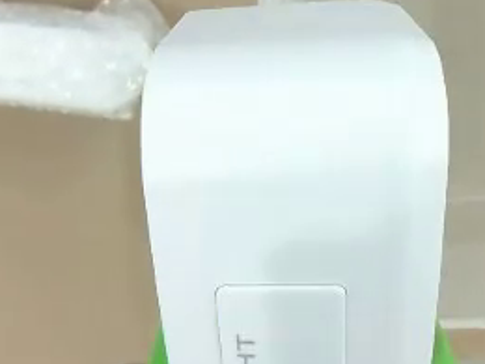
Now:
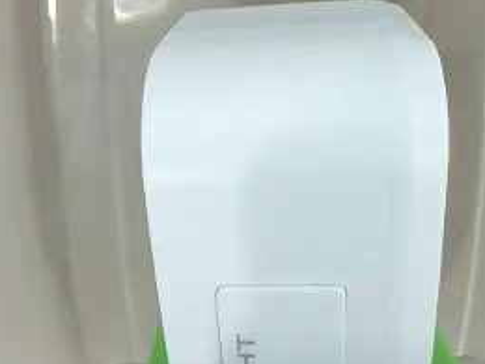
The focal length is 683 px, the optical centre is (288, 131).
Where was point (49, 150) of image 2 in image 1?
out of view
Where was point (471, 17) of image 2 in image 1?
out of view
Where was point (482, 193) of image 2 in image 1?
out of view
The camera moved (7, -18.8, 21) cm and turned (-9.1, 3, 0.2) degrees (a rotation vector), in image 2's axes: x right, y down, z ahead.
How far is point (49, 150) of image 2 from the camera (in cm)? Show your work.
Match in image 1: out of view, so can't triangulate
Depth ≈ 20.8 cm
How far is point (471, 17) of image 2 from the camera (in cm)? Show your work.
Match in image 1: out of view, so can't triangulate
Depth ≈ 19.4 cm
